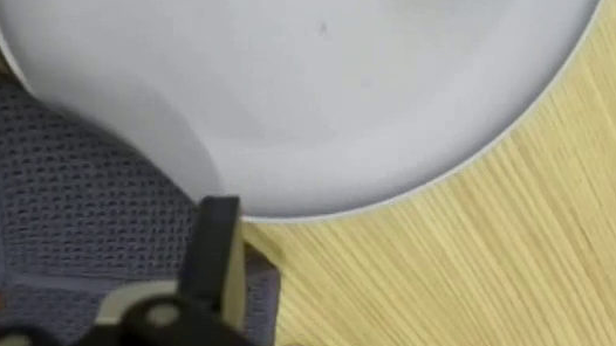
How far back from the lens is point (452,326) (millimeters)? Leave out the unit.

467

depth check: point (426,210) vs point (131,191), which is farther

point (426,210)

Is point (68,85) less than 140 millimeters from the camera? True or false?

False.

